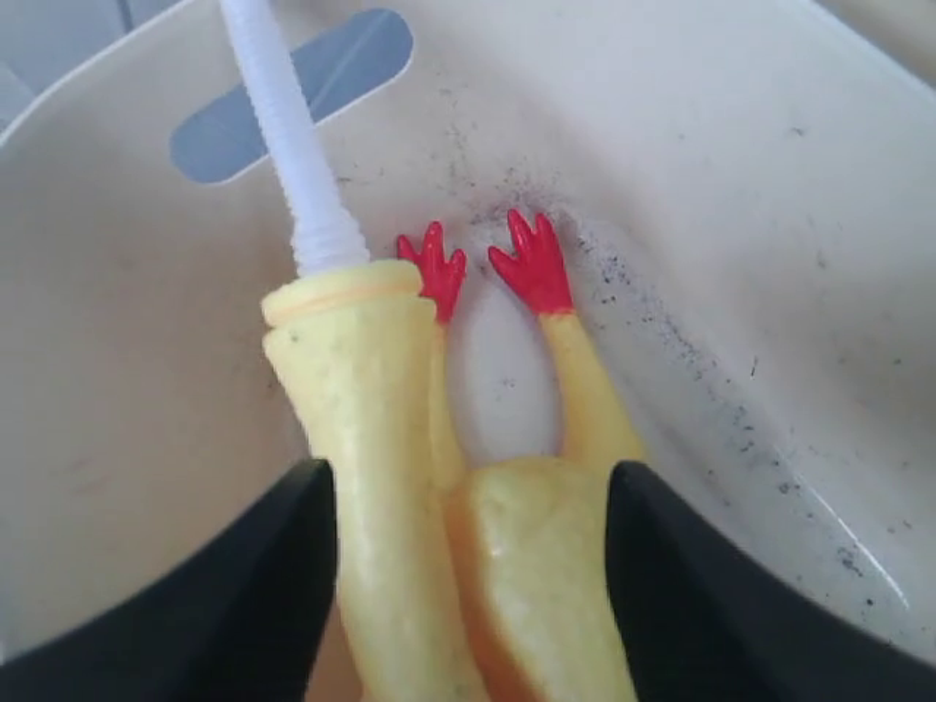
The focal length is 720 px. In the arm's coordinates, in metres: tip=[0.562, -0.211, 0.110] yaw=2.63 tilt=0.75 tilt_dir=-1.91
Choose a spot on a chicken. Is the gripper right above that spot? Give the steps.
Chicken: at (473, 593)
Going straight down, the gripper lands at: (505, 533)
Error right in the picture: about -0.008 m
Error up in the picture: about -0.012 m
Picture right, in the arm's axes = (cos(yaw), sin(yaw)) = (cos(2.63), sin(2.63)) = (-0.872, 0.490)
Picture up, in the arm's axes = (-sin(yaw), cos(yaw)) = (-0.490, -0.872)
Move = error right * picture right + error up * picture up = -0.008 * (-0.872, 0.490) + (-0.012) * (-0.490, -0.872) = (0.013, 0.007) m
New position = tip + move = (0.562, -0.211) + (0.013, 0.007) = (0.575, -0.204) m
Length of the move = sqrt(0.013^2 + 0.007^2) = 0.015 m
Lined up (within 0.02 m)? 0.015 < 0.02, so yes
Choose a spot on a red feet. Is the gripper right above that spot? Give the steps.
Red feet: at (534, 271)
Going straight down, the gripper lands at: (505, 533)
Error right in the picture: about 0.004 m
Error up in the picture: about 0.100 m
Picture right, in the arm's axes = (cos(yaw), sin(yaw)) = (cos(2.63), sin(2.63)) = (-0.872, 0.490)
Picture up, in the arm's axes = (-sin(yaw), cos(yaw)) = (-0.490, -0.872)
Move = error right * picture right + error up * picture up = 0.004 * (-0.872, 0.490) + 0.100 * (-0.490, -0.872) = (-0.052, -0.085) m
New position = tip + move = (0.562, -0.211) + (-0.052, -0.085) = (0.510, -0.296) m
Length of the move = sqrt((-0.052)^2 + (-0.085)^2) = 0.100 m
Lined up (within 0.02 m)? 0.100 >= 0.02, so no
